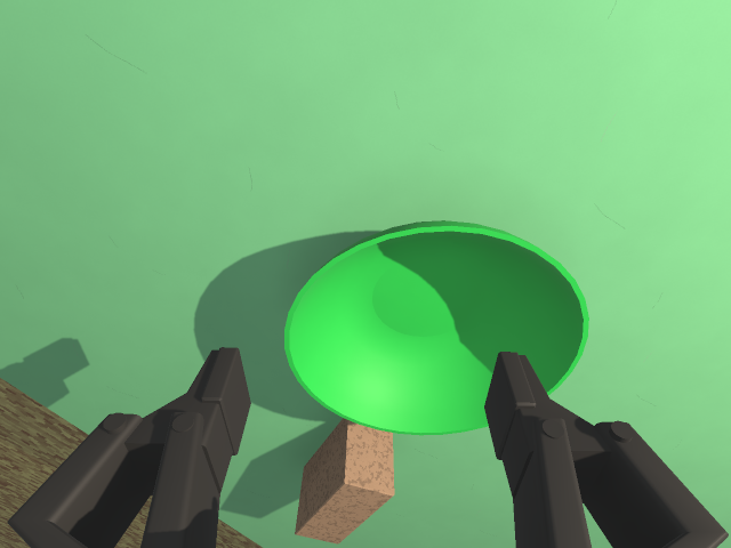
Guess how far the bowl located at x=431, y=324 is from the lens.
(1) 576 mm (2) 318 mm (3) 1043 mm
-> 2
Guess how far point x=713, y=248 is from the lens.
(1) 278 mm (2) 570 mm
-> 1
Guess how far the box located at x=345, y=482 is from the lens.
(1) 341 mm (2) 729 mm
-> 1
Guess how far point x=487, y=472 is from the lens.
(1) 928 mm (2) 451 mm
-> 2
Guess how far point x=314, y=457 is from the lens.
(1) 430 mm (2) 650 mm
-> 1
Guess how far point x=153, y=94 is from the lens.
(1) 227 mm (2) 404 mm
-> 1
